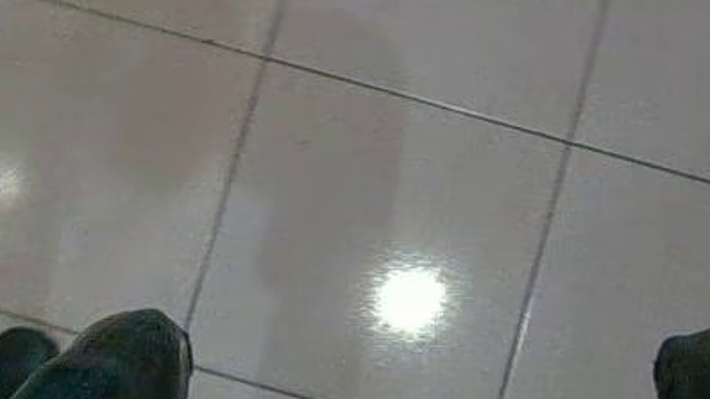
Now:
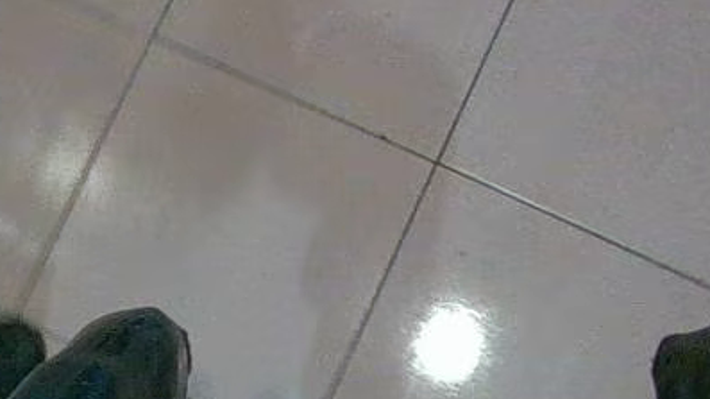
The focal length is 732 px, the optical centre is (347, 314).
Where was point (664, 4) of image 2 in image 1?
out of view
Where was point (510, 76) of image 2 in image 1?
out of view
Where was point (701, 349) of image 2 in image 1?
on the gripper
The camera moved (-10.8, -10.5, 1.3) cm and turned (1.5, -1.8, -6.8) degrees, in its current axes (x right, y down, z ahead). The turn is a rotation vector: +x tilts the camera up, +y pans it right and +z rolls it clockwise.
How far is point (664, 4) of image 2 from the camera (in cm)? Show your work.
Same point in image 1: out of view, so can't triangulate
Depth ≈ 69.0 cm
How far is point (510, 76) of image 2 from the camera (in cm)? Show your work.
Same point in image 1: out of view, so can't triangulate
Depth ≈ 68.1 cm
